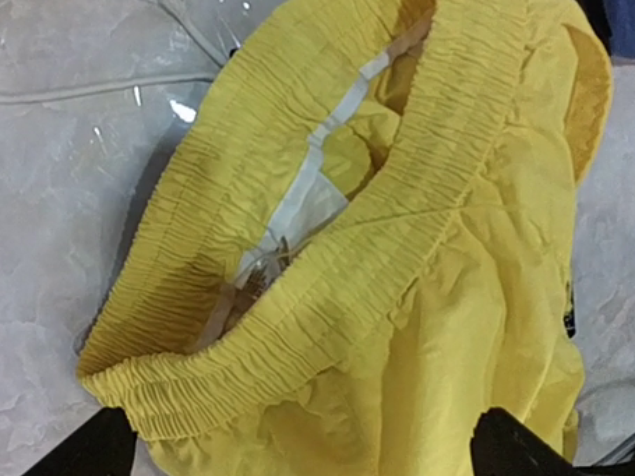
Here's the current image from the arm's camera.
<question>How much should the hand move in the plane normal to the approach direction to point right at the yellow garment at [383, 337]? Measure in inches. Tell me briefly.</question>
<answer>Shift 1.3 inches right and 1.9 inches down.</answer>
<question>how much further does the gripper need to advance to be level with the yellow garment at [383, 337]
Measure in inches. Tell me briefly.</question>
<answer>Something like 3.5 inches.</answer>
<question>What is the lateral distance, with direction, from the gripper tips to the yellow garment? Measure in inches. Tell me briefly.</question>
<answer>Probably 1.3 inches right.</answer>
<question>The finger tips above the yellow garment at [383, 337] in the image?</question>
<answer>No.</answer>
